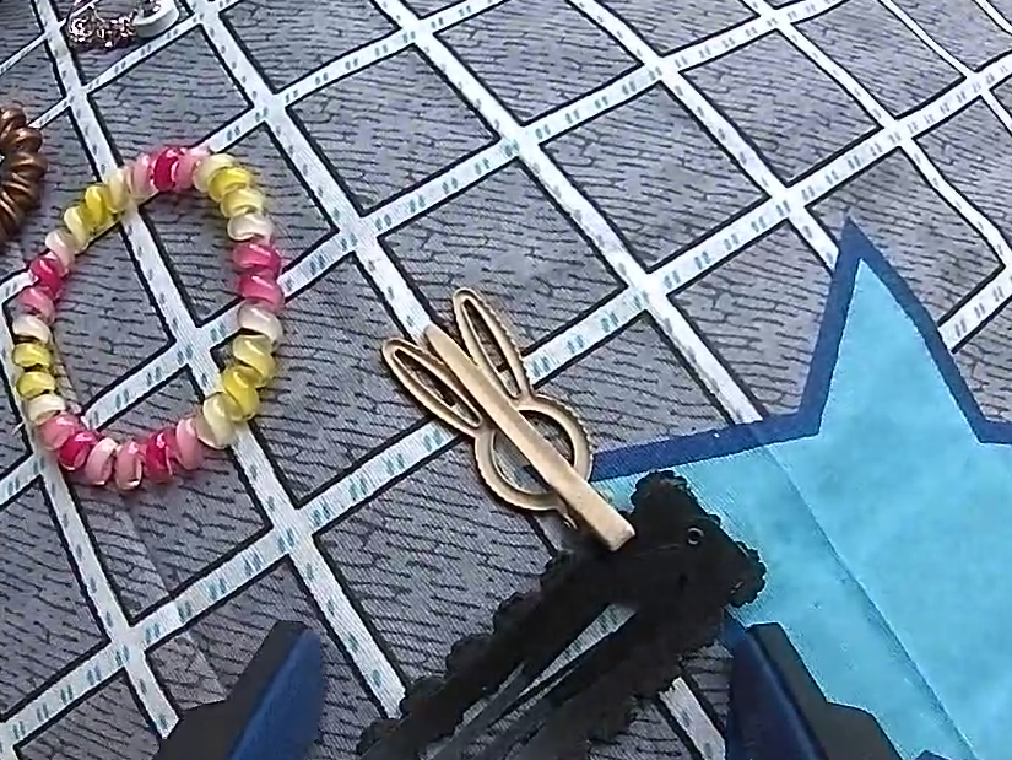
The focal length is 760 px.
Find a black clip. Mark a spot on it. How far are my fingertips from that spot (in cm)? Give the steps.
Where the fingertips would meet: pixel (525, 636), depth ≈ 13.1 cm
Black clip: pixel (508, 722), depth ≈ 11.7 cm
Ahead = object depth - fingertip depth = 11.7 - 13.1 = -1.4 cm
Right of the fingertips ≈ -0.3 cm
Down from the fingertips ≈ 1.1 cm
Straight-line distance = √(ahead² + right² + down²) = √((-1.4)² + (-0.3)² + 1.1²) = 1.8 cm
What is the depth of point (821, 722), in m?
0.09
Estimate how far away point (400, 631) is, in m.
0.12
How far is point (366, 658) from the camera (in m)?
0.12
